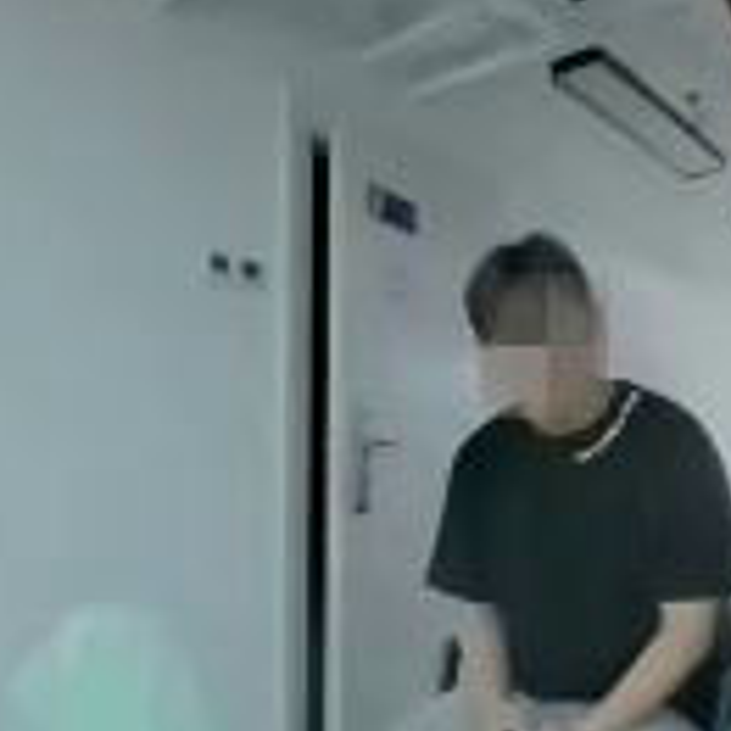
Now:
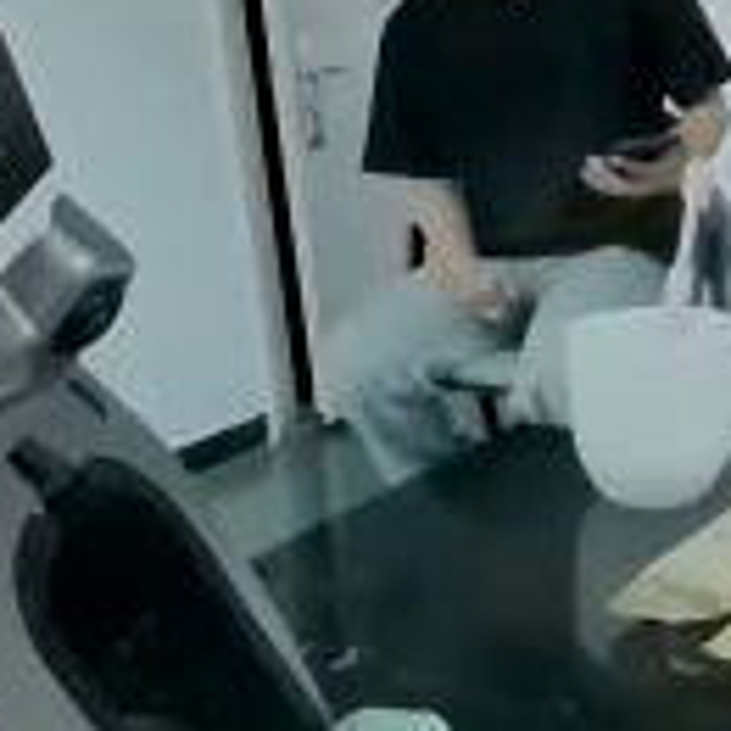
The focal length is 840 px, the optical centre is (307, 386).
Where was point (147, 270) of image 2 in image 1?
[181, 616]
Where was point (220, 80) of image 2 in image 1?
[279, 441]
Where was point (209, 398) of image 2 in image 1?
out of view
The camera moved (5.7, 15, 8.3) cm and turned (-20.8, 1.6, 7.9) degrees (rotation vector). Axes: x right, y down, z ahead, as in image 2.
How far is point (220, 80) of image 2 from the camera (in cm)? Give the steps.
Match in image 1: (279, 441)
Lens distortion: too large to triangulate
Estimated depth: about 228.7 cm
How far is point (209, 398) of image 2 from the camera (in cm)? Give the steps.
Match in image 1: out of view, so can't triangulate
Estimated depth: about 240.2 cm
